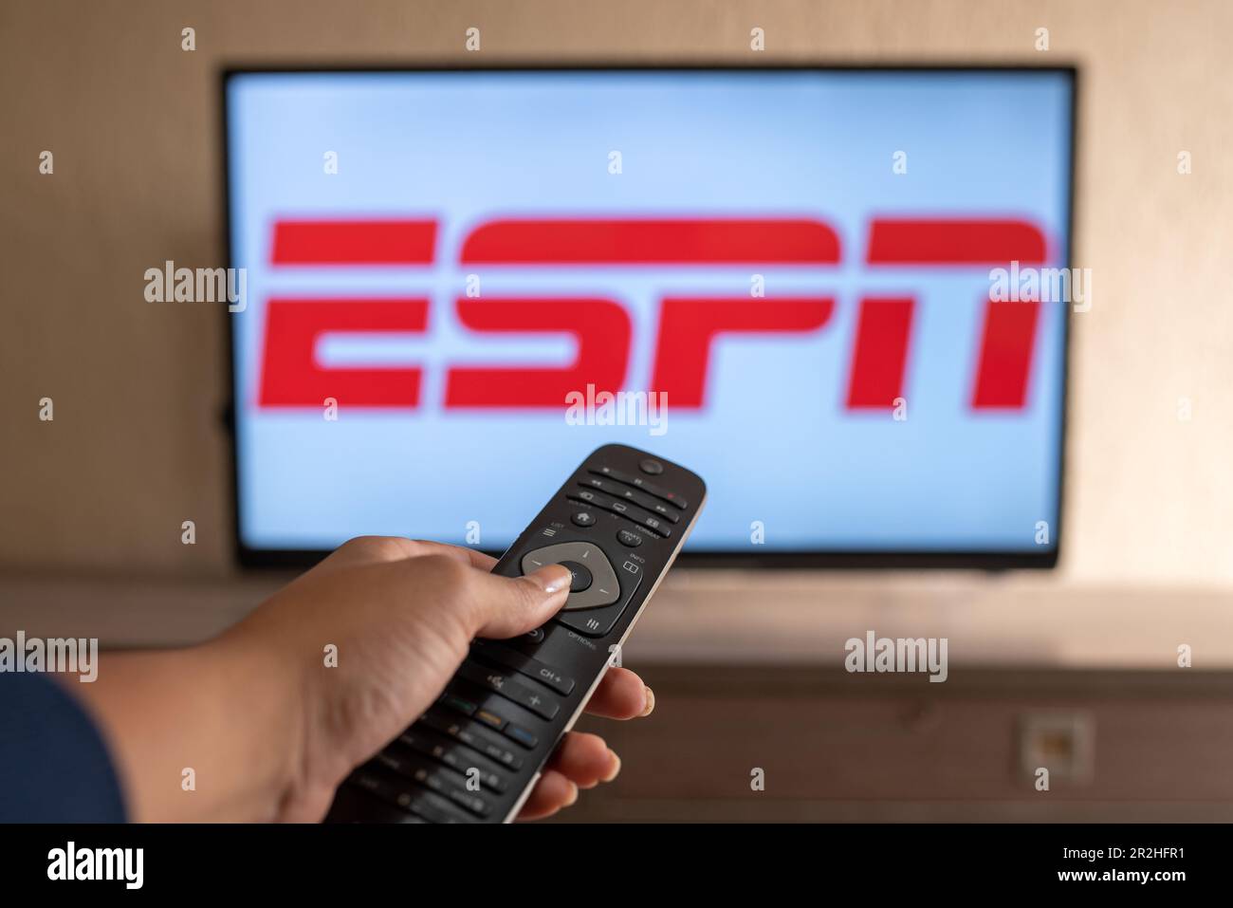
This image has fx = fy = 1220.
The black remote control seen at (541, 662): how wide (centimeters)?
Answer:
5.5 cm
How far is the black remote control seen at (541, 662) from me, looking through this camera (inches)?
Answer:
17.3 in
